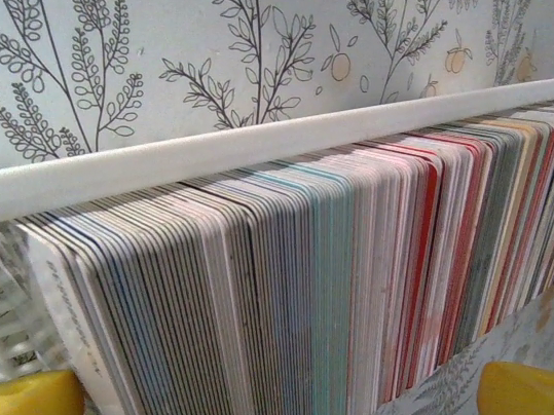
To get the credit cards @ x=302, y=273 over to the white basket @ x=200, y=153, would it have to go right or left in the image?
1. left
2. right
1
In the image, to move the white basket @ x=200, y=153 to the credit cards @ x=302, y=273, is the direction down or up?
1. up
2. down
2
